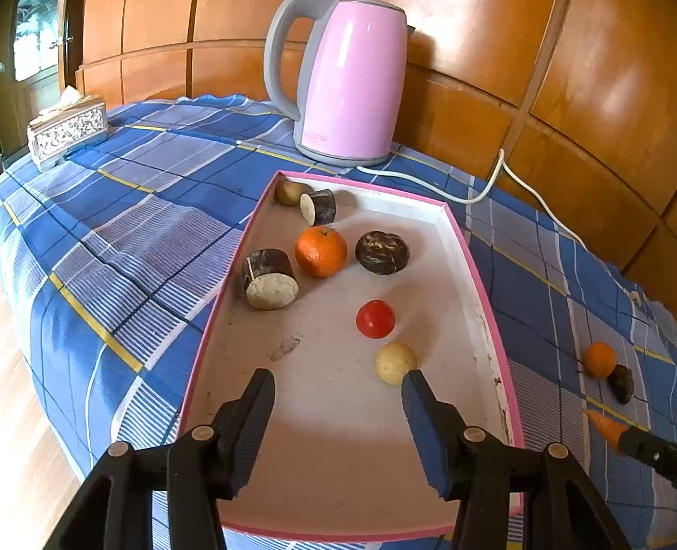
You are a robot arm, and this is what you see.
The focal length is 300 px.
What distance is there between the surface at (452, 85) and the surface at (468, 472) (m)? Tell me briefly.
Just about 0.548 m.
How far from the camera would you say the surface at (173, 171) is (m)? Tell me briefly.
It's 0.330 m away.
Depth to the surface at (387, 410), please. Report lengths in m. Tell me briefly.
That's 0.164 m.
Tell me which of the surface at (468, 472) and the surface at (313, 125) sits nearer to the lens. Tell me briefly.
That's the surface at (468, 472).
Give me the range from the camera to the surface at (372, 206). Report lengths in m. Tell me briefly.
About 0.312 m.
